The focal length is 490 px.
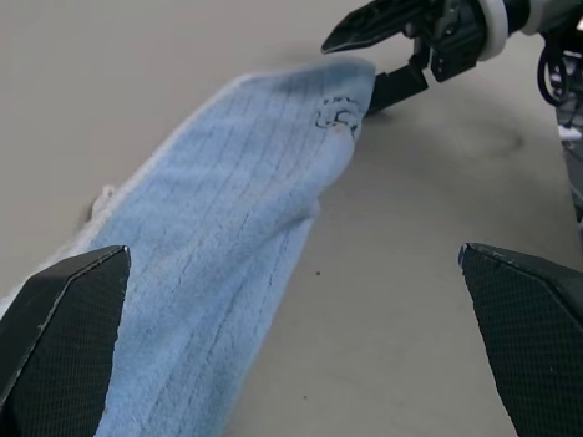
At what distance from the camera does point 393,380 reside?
0.185 metres

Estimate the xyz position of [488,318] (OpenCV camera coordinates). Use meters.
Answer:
(0.037, 0.019, 0.095)

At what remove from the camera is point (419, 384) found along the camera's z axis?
186mm

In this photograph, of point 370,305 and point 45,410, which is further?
point 370,305

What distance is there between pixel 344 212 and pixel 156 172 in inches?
3.92

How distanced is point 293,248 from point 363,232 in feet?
0.126

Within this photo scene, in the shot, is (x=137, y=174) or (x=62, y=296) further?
(x=137, y=174)

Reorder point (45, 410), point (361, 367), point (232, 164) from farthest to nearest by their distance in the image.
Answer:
point (232, 164) > point (361, 367) > point (45, 410)

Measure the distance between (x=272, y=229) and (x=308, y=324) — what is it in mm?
52

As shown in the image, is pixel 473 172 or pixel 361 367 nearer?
pixel 361 367

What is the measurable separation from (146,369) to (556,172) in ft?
0.932

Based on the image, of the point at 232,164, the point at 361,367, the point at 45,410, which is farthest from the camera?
the point at 232,164

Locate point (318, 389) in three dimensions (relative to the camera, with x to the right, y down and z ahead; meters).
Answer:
(0.009, 0.061, 0.176)

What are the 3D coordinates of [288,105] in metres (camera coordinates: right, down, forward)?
(-0.002, -0.075, 0.326)

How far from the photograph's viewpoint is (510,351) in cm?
8.7

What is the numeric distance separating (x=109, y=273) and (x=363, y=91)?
281 millimetres

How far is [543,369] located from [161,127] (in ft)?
0.864

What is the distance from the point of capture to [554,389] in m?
0.074

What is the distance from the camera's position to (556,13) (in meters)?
0.306

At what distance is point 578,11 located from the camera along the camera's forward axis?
31.9cm

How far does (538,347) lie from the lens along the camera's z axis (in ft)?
0.256

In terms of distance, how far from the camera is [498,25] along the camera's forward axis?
290mm

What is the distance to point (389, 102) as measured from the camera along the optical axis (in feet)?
1.128
